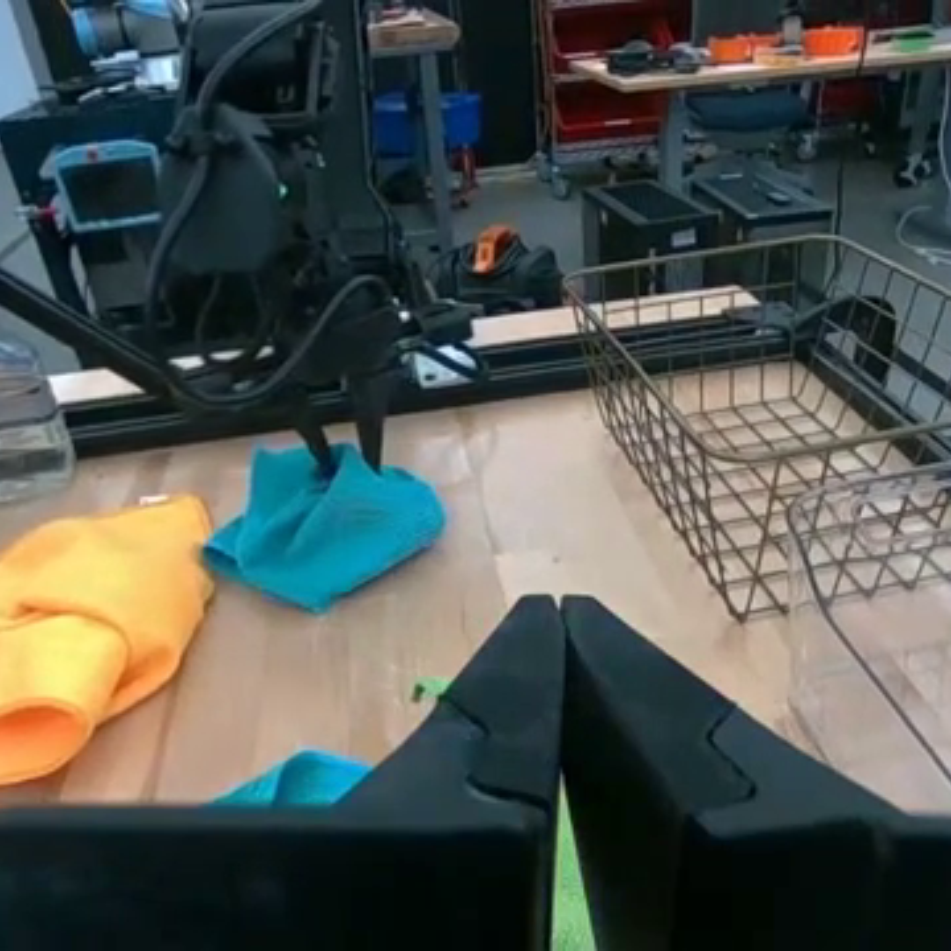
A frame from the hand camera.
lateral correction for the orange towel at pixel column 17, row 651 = left
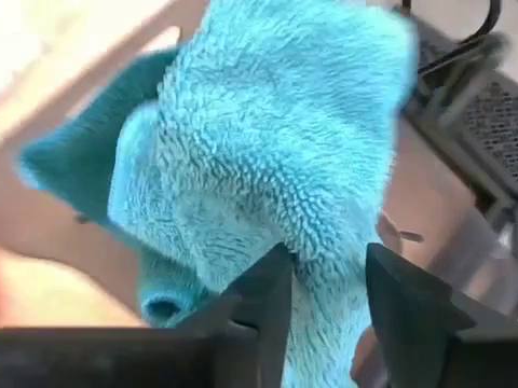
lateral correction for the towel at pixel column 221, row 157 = left
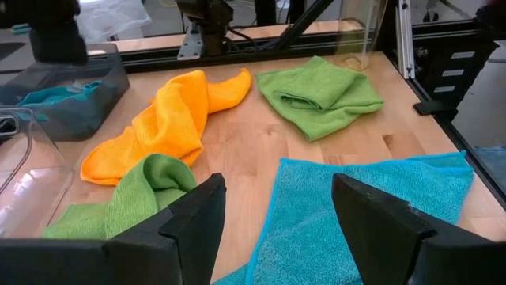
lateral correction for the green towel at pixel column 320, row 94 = right
